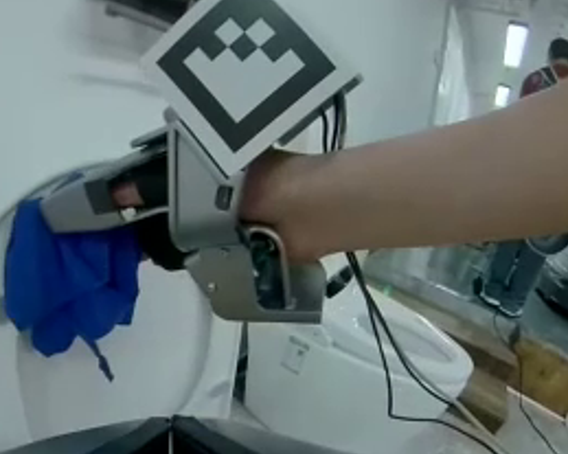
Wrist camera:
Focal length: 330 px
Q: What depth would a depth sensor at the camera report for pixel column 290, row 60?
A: About 12.3 centimeters from the camera.
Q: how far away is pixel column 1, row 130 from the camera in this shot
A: I'd say 34.0 centimeters.
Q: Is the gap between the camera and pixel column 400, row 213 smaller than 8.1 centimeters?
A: no
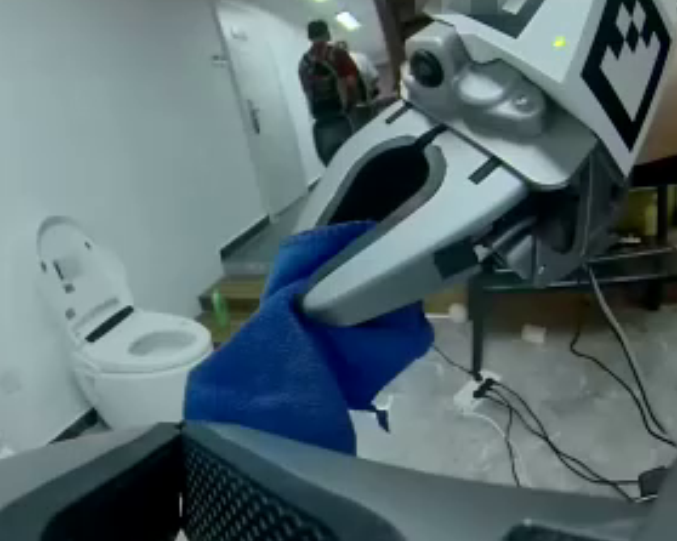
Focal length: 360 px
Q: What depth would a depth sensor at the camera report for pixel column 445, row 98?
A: About 15.3 centimeters from the camera.
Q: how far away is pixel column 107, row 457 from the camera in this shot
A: I'd say 7.8 centimeters.
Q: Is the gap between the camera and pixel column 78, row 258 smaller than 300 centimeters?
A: yes
